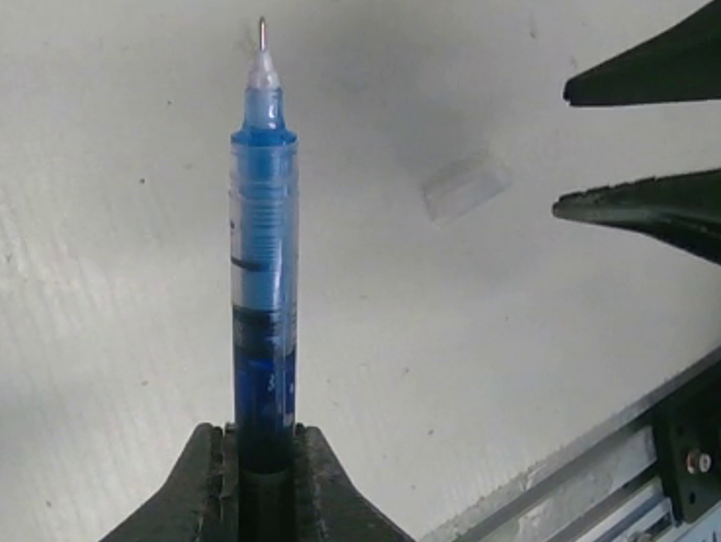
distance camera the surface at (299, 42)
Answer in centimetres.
28.1 cm.
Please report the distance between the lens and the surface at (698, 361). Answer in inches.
17.2 in.
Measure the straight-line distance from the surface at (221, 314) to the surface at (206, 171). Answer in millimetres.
48 mm.
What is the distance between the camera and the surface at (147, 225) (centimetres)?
24.2 cm.
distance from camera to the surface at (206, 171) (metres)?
0.255 m.
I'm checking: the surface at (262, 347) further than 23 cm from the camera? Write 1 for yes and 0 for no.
0
